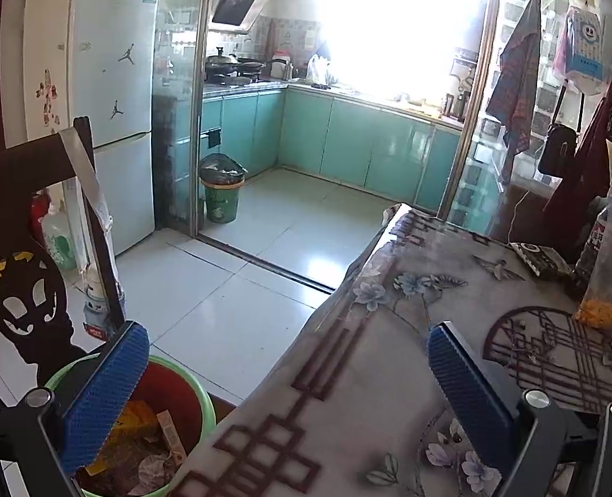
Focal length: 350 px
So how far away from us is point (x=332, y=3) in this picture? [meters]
2.668
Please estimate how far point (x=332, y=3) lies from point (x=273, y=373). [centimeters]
335.7
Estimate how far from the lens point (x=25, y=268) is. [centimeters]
44.3
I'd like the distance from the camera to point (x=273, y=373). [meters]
0.400
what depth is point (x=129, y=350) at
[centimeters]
9.5
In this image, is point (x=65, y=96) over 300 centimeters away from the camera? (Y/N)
N
